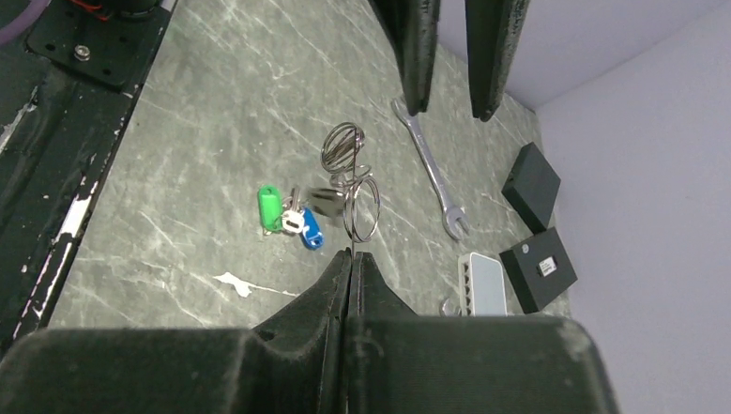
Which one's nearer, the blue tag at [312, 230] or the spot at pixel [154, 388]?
The spot at pixel [154, 388]
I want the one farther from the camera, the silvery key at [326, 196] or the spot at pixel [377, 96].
The spot at pixel [377, 96]
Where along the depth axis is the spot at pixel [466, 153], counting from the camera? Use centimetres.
66.3 centimetres
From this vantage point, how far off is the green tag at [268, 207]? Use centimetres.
40.3 centimetres
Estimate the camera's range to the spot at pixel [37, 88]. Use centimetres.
31.9 centimetres
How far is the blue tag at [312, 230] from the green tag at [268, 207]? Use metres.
0.050 metres
